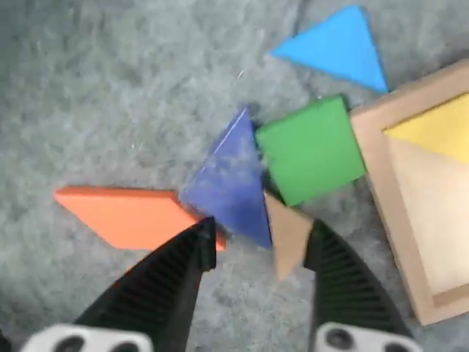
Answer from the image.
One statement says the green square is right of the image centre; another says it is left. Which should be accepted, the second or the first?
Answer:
the first
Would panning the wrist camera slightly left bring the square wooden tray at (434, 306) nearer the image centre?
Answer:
no
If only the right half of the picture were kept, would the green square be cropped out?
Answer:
no
